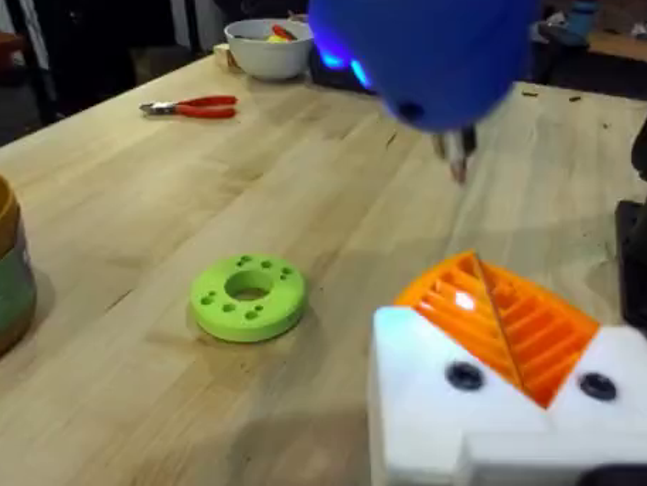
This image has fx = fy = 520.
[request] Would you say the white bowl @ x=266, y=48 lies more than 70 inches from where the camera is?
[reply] Nope
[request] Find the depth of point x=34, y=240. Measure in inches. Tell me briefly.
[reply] Maybe 19 inches.
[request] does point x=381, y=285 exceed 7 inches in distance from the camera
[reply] Yep
